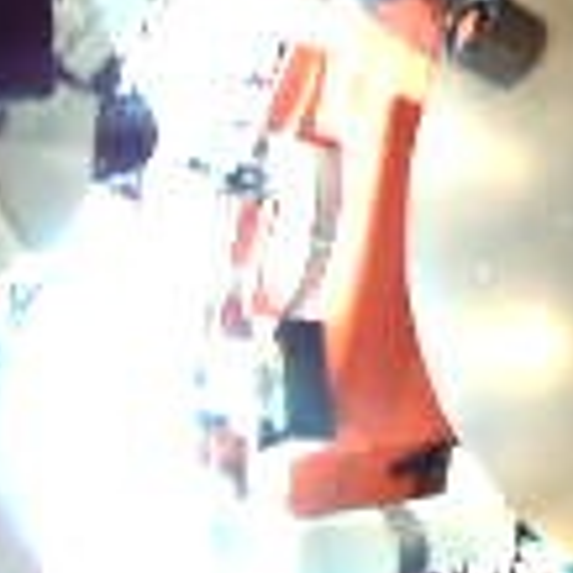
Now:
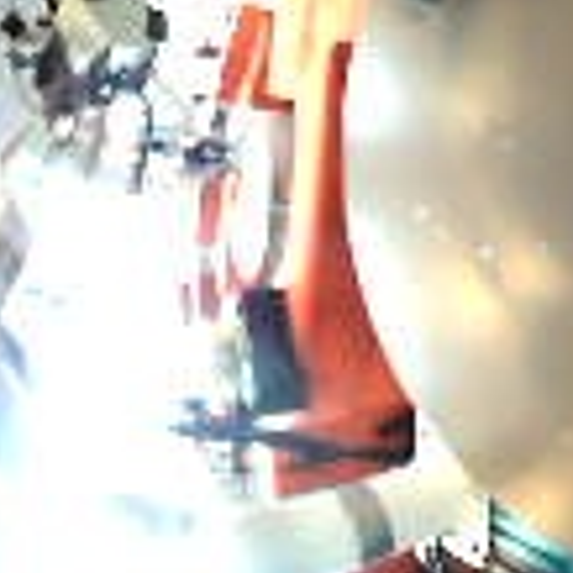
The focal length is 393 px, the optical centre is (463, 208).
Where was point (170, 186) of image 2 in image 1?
[207, 206]
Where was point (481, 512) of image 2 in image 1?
[510, 540]
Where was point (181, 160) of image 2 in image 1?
[221, 183]
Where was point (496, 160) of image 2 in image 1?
[555, 233]
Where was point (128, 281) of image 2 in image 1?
[156, 292]
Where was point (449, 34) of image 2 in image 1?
[517, 117]
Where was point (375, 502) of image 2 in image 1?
[417, 523]
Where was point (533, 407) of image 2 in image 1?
[572, 448]
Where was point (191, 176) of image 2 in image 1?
[229, 199]
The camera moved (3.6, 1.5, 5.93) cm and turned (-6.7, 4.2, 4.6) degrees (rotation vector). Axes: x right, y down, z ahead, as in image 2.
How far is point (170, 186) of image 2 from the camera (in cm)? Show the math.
Same point in image 1: (207, 206)
Lens distortion: too large to triangulate
Depth by eye ≈ 402.5 cm
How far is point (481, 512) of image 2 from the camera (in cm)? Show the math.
Same point in image 1: (510, 540)
Lens distortion: too large to triangulate
Depth by eye ≈ 39.4 cm
